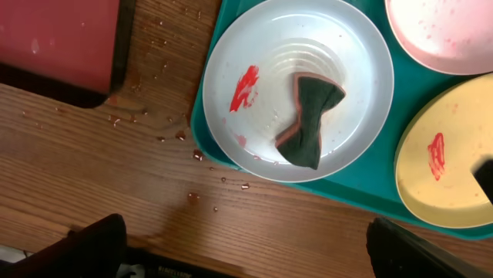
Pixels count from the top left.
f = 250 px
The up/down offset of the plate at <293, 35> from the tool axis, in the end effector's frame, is 2 inches up.
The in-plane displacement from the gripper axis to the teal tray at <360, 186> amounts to 5 inches to the right and 4 inches down.
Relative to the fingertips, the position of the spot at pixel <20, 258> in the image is lower.
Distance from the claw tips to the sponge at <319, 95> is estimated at 7 inches.
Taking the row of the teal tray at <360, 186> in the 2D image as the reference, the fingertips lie below it.
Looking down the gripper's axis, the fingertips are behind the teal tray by 7 inches.
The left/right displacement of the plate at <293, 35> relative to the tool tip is 2 inches to the right.
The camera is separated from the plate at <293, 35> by 10 inches.
